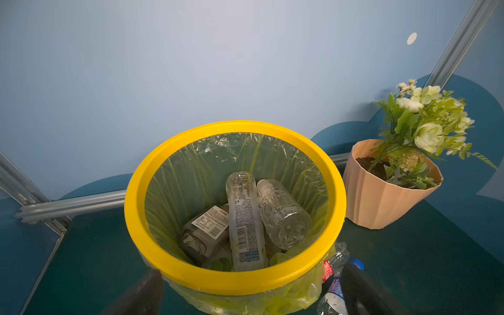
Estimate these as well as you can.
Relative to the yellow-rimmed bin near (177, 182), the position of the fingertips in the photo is lower.
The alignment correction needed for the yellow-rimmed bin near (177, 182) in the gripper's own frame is 4.5 inches left and 2.1 inches down.
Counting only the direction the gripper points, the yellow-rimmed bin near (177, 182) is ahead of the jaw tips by 7.7 inches.
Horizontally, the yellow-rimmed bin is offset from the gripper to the left.
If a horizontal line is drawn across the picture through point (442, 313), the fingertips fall above it.
